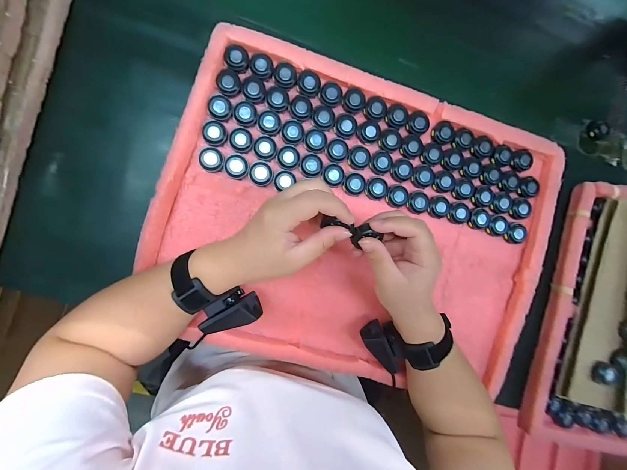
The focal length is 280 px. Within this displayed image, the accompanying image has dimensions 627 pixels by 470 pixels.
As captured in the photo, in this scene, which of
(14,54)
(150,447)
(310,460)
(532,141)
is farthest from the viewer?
(532,141)

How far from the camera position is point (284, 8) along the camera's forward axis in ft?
2.96

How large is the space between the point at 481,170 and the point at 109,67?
50.5cm

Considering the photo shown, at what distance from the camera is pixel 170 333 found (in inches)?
11.92

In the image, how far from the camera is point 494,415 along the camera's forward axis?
348 millimetres

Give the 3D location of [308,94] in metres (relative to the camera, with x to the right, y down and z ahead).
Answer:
(-0.006, -0.178, 0.355)

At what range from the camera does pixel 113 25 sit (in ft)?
1.14

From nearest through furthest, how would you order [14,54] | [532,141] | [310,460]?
1. [310,460]
2. [14,54]
3. [532,141]

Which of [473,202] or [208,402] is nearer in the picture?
[208,402]

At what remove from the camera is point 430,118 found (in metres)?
0.38

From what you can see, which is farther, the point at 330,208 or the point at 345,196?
the point at 345,196

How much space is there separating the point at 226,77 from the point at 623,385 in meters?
0.68

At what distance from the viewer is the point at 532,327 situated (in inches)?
16.91

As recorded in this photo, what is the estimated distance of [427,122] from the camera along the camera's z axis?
1.226ft

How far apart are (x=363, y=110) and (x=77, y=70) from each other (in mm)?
357

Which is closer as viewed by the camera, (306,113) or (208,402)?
(208,402)

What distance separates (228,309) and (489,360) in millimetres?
369

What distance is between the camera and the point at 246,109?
0.34 metres

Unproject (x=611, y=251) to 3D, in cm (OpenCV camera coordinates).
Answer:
(42.1, 2.4, 39.7)

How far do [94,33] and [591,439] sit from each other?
89.8 cm

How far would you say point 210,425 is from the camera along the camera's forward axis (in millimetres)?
239

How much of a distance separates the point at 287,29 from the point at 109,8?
0.75m

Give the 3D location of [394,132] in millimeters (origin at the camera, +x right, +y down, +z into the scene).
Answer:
(108, -137, 374)
